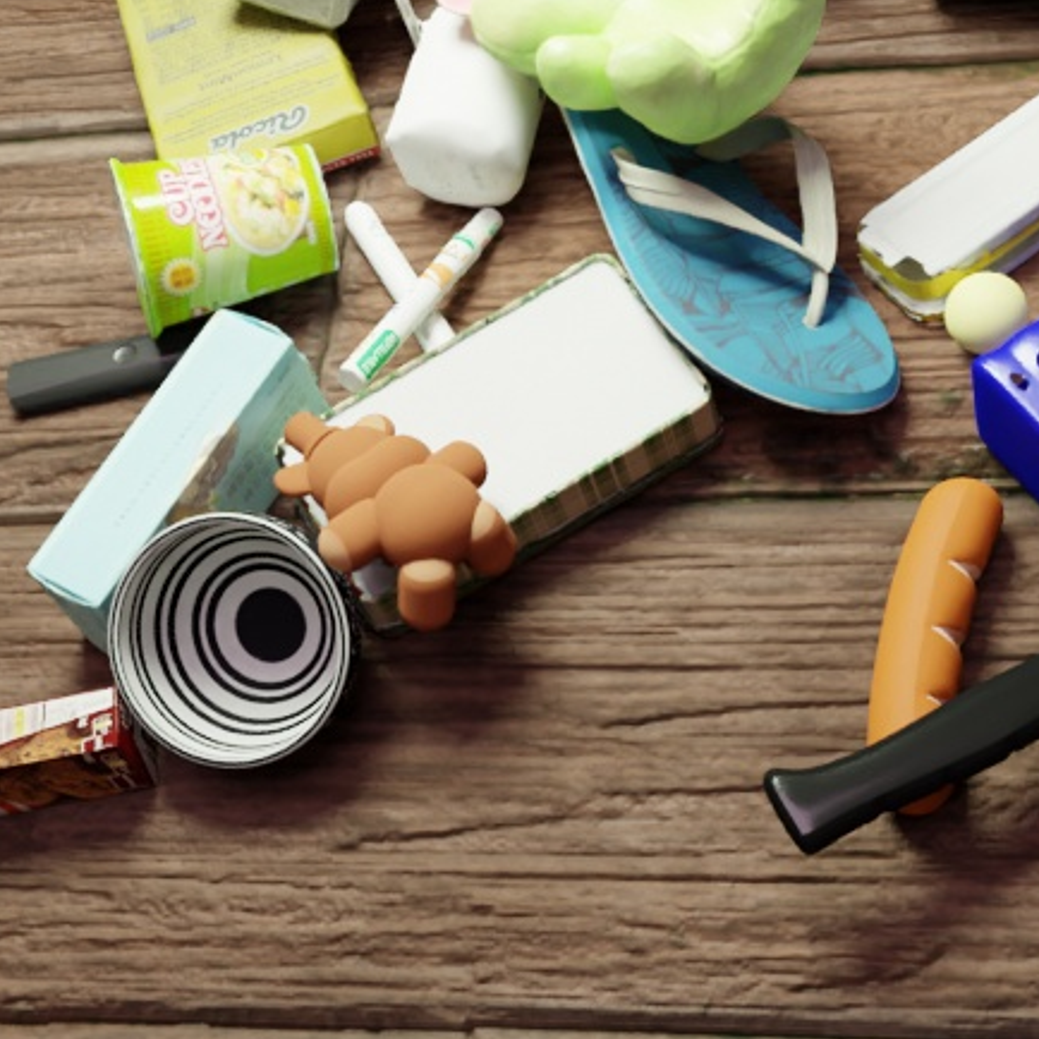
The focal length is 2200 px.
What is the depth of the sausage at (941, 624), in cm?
99.3
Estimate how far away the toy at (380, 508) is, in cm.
103.9
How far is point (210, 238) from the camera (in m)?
1.14
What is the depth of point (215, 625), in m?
1.02
